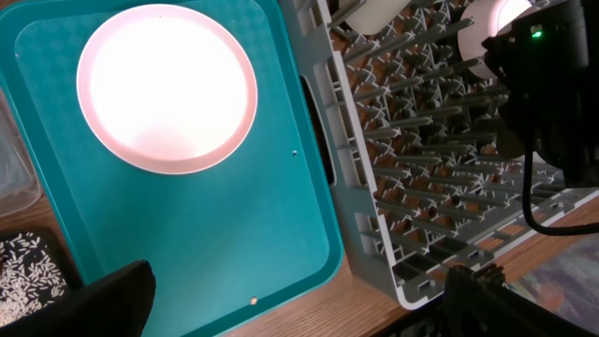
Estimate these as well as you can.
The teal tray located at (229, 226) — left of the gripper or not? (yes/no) Yes
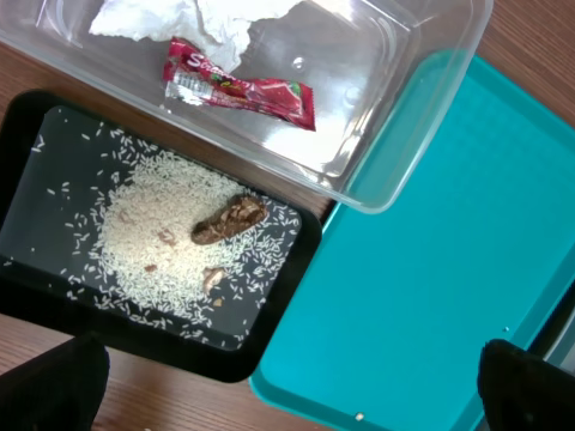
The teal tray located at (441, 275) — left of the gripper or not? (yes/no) No
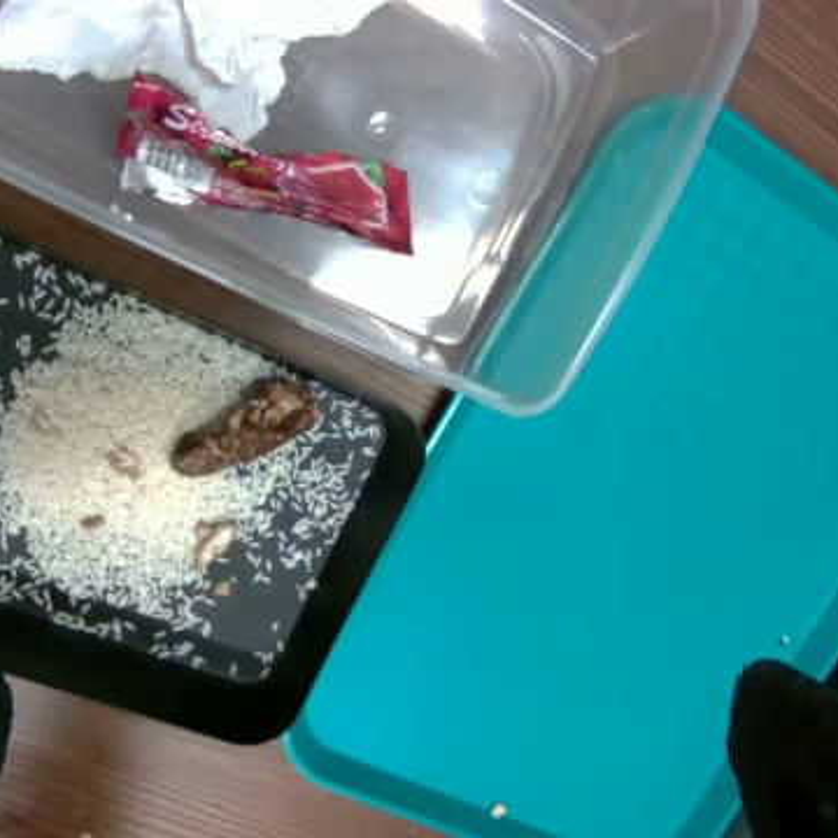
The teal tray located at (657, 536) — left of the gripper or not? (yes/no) No
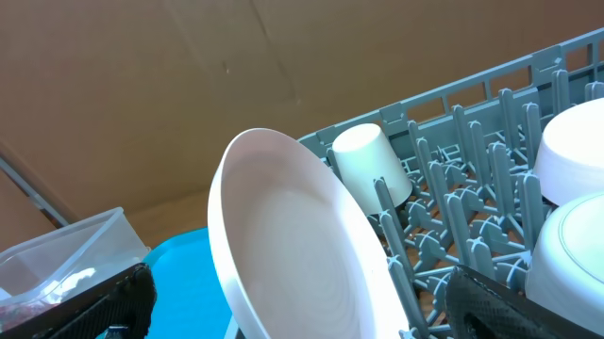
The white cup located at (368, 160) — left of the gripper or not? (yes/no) No
